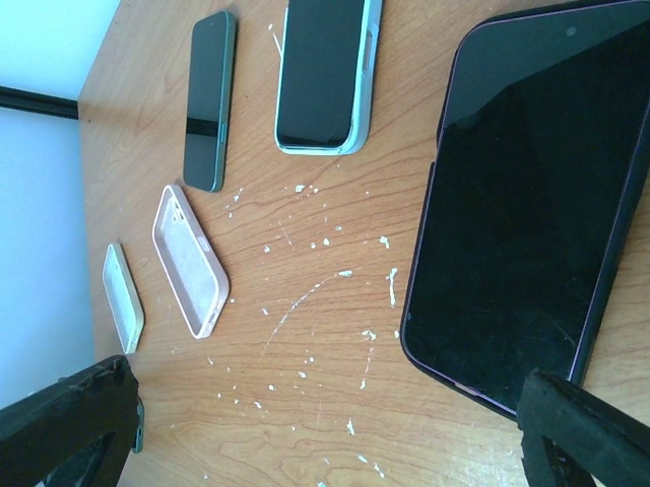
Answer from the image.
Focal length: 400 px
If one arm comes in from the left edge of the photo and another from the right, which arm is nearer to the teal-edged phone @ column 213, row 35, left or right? left
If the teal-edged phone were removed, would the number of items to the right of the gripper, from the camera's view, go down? no
